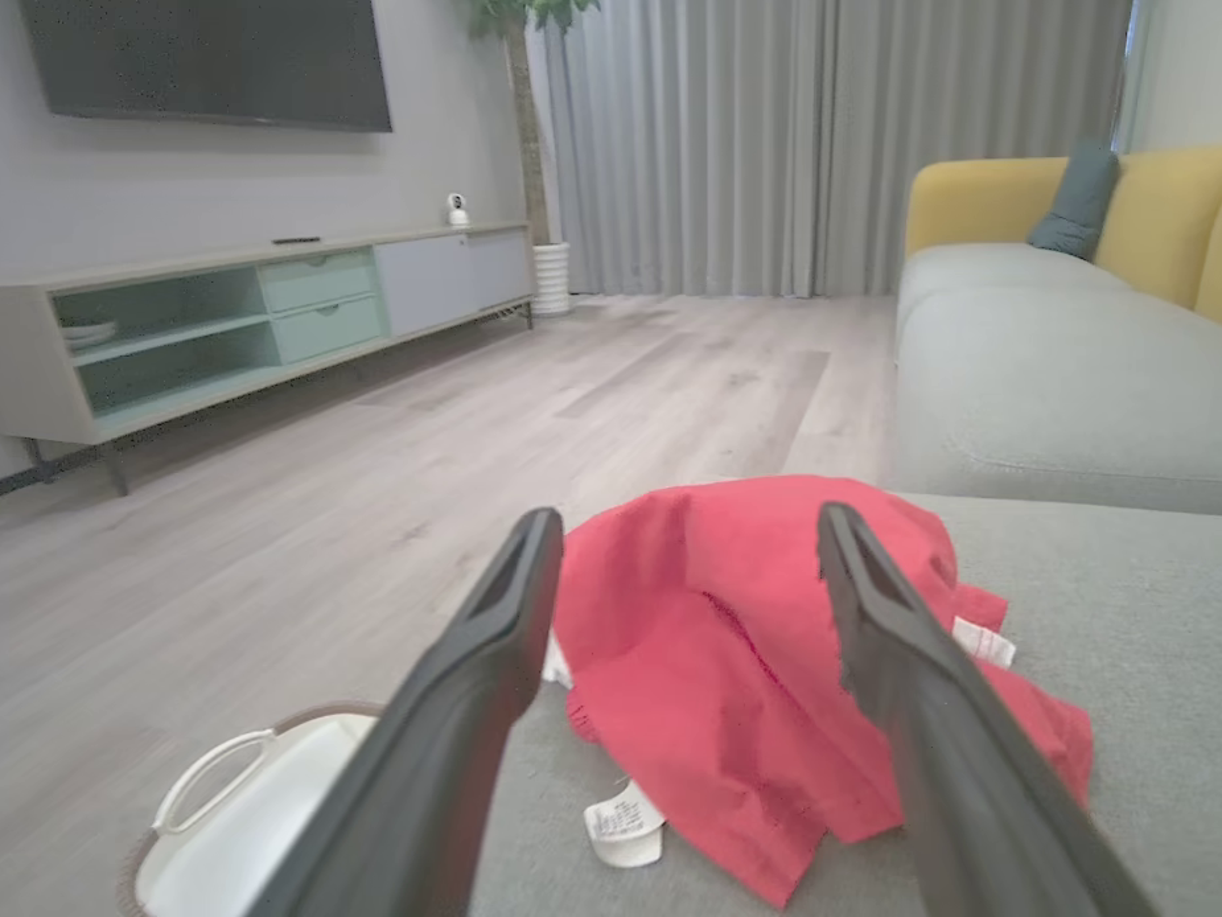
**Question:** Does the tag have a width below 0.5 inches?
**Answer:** no

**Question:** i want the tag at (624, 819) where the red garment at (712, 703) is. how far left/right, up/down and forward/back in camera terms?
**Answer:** 1.4 inches to the right, then 2.0 inches up, then 0.2 inches back

